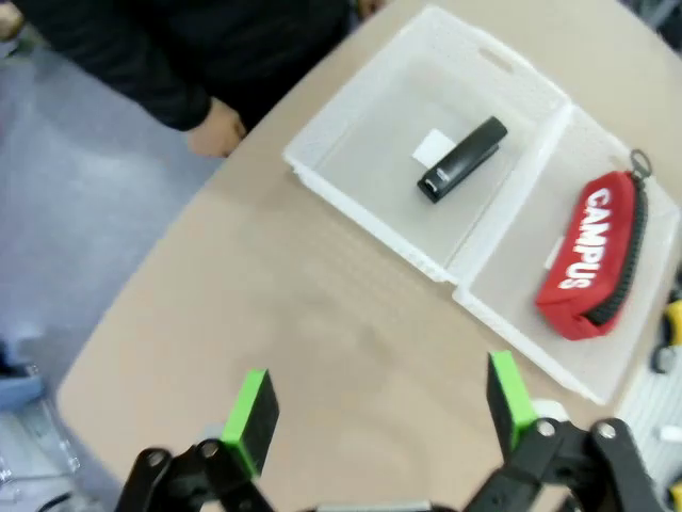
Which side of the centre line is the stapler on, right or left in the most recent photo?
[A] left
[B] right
[B]

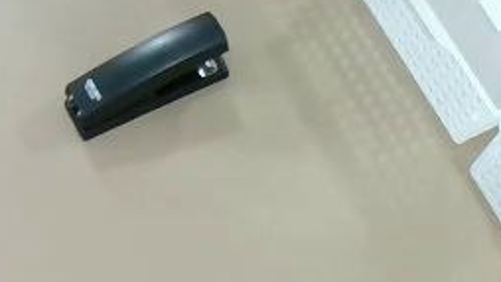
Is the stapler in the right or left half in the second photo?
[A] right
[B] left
[B]

